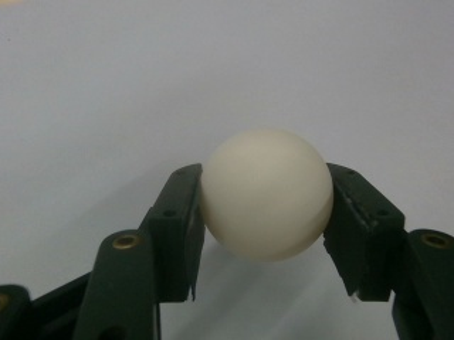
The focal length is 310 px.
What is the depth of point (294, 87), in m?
0.19
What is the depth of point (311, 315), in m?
0.12
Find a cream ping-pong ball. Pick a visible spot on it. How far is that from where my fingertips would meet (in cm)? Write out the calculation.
Where the fingertips would meet: at (259, 190), depth ~ 11.4 cm
Cream ping-pong ball: at (267, 180), depth ~ 7.2 cm
Ahead = object depth - fingertip depth = 7.2 - 11.4 = -4.2 cm
Right of the fingertips ~ -0.2 cm
Down from the fingertips ~ -0.5 cm
Straight-line distance = sqrt(ahead**2 + right**2 + down**2) = sqrt((-4.2)**2 + (-0.2)**2 + (-0.5)**2) = 4.2 cm
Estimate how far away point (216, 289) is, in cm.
12.6
